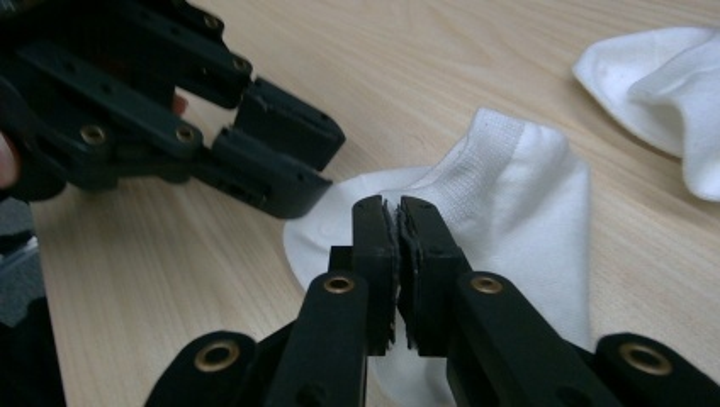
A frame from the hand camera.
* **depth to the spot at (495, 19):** 8 in
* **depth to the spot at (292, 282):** 6 in
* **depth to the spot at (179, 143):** 4 in
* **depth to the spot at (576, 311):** 4 in
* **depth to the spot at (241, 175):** 5 in
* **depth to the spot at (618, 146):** 6 in
